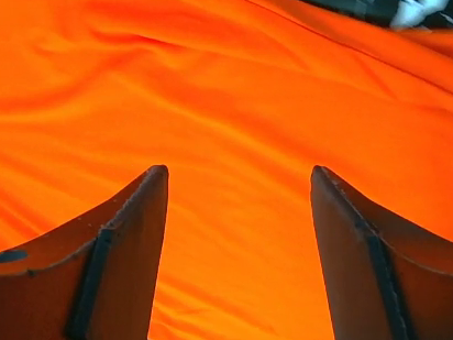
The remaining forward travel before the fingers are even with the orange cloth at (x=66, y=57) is 0.163 m.
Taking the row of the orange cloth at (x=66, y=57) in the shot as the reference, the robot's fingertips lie below it.
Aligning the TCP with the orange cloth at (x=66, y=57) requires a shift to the left.
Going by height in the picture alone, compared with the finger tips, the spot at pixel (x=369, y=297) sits lower.
